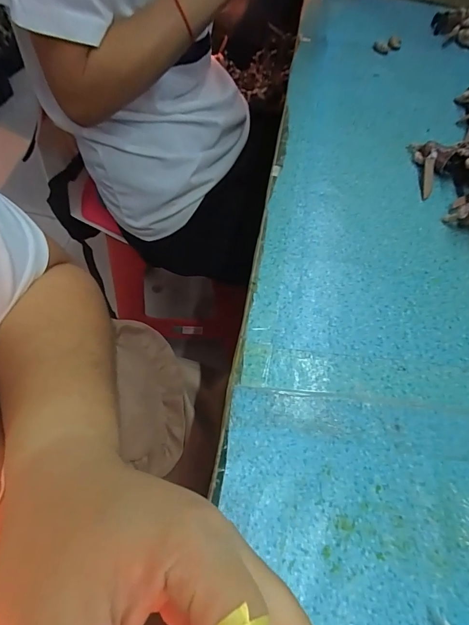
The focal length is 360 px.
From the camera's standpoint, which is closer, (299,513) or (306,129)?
(299,513)

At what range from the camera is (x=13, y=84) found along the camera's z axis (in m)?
1.732

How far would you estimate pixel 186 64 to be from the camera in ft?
1.562

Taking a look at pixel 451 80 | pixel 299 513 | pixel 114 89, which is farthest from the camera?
pixel 451 80

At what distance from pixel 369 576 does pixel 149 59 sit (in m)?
0.482

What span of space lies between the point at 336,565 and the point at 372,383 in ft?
0.384

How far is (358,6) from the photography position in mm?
579

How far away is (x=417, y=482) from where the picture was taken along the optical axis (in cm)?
21.3

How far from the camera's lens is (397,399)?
242 mm

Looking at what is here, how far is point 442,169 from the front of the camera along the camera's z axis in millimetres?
363

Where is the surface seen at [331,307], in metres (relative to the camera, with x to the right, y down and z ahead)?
(0.077, -0.003, 0.283)

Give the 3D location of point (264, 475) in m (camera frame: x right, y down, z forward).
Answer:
(0.019, 0.101, 0.213)

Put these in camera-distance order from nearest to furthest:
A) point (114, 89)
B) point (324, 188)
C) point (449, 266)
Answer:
point (449, 266), point (324, 188), point (114, 89)

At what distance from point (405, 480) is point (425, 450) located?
0.025m

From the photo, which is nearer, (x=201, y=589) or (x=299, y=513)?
(x=201, y=589)

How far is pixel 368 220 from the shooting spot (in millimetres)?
339

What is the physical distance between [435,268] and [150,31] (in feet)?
1.202

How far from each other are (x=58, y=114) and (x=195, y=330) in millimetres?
514

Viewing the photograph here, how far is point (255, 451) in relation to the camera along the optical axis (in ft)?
0.723

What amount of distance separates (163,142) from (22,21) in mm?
186

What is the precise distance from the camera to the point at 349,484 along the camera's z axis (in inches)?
8.30

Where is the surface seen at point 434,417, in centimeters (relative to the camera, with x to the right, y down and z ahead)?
(13.7, 7.2, 23.5)

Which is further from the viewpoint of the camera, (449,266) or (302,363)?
(449,266)
